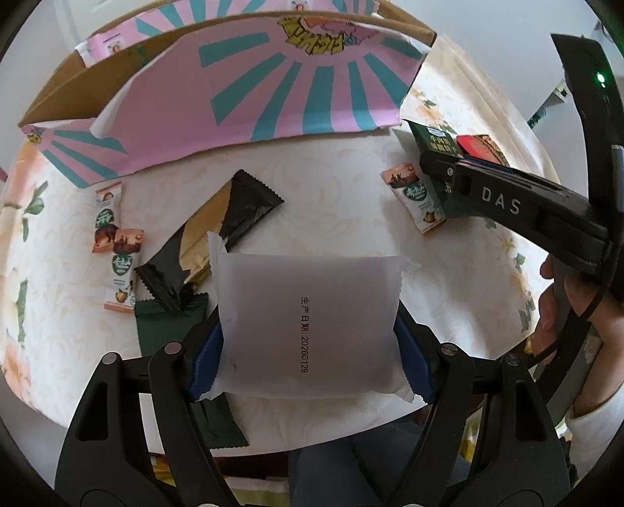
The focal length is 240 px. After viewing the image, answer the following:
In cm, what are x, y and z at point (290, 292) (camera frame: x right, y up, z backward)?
(-0.8, -2.0, -8.7)

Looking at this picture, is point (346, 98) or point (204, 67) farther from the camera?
point (346, 98)

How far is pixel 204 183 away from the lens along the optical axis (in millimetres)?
155

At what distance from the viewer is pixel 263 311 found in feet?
0.28

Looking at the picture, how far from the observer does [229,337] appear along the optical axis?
85mm

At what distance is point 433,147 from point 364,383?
0.558 ft

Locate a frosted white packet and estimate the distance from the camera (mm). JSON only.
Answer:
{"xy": [308, 324], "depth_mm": 86}

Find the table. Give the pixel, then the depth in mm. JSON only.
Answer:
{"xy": [332, 194], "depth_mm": 161}

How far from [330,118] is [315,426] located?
0.21 m

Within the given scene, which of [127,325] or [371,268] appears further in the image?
[127,325]

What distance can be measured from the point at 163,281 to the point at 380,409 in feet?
0.48

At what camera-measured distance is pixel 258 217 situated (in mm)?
142

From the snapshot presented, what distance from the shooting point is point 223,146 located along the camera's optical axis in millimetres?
169

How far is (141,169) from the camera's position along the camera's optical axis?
0.508ft

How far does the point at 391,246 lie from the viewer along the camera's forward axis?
15.1cm

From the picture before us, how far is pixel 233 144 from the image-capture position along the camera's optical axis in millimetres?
170

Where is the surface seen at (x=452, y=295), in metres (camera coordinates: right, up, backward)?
(0.097, -0.040, -0.142)

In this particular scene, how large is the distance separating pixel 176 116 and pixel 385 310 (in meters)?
0.17

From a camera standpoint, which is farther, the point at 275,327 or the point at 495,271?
the point at 495,271
